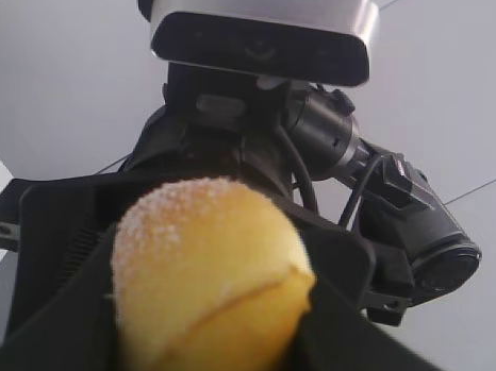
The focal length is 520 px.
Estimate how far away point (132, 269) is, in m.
0.084
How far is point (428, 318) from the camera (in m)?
1.147
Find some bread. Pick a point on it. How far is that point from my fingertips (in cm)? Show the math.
Where the fingertips would meet: at (196, 262), depth: about 12.0 cm
Bread: at (214, 280), depth: about 7.7 cm
Forward = object depth - fingertip depth = 7.7 - 12.0 = -4.3 cm
Right of the fingertips: about 0.2 cm
Down from the fingertips: about -0.9 cm
Distance = sqrt(forward^2 + right^2 + down^2) = sqrt((-4.3)^2 + 0.2^2 + (-0.9)^2) = 4.4 cm
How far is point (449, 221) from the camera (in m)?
0.435
